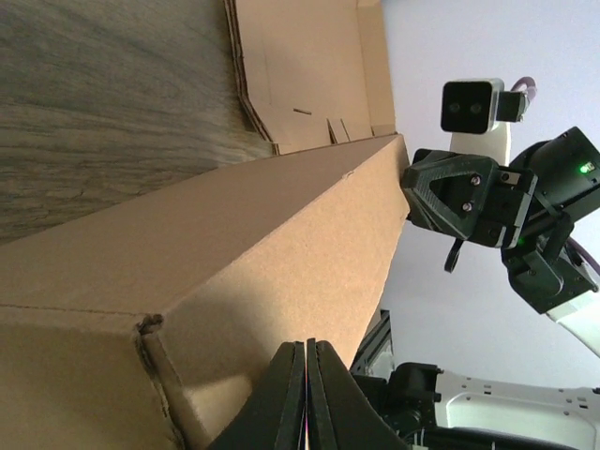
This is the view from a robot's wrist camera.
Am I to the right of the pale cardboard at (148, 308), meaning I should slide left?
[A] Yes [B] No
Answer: A
